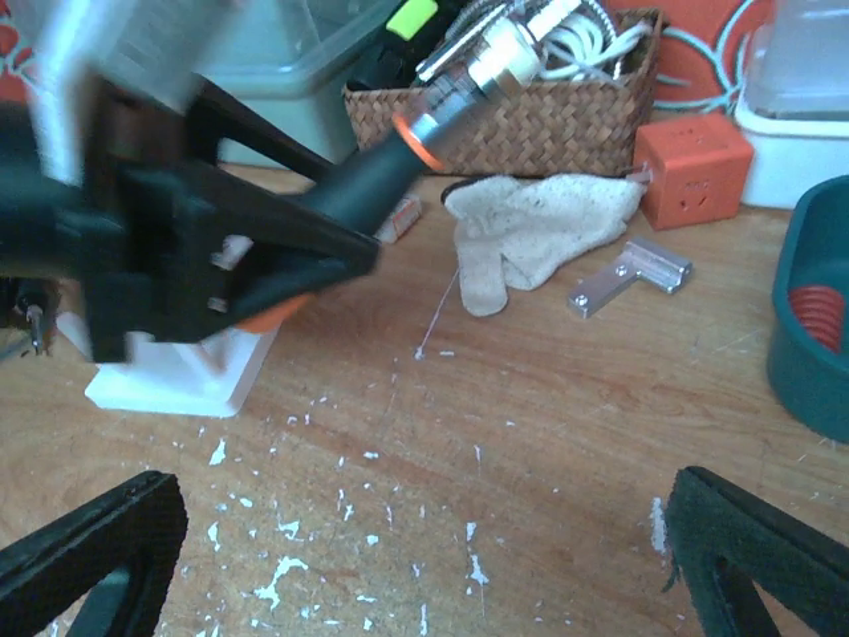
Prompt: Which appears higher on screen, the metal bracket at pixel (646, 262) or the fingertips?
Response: The metal bracket at pixel (646, 262).

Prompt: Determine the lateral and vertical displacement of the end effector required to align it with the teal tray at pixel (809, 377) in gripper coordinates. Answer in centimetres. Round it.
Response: Right 18 centimetres, then down 6 centimetres.

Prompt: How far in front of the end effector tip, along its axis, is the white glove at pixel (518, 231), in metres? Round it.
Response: About 0.31 metres.

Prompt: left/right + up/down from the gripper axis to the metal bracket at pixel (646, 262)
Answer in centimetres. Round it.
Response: Right 15 centimetres, then down 5 centimetres.

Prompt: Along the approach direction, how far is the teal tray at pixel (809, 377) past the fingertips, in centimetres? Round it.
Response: About 13 centimetres.

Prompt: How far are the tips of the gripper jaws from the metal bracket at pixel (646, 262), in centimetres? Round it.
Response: About 31 centimetres.

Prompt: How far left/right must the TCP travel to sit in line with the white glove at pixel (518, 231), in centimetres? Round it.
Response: Right 7 centimetres.

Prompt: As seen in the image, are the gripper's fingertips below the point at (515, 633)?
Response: No.

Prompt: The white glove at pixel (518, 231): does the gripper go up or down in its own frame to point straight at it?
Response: Down.

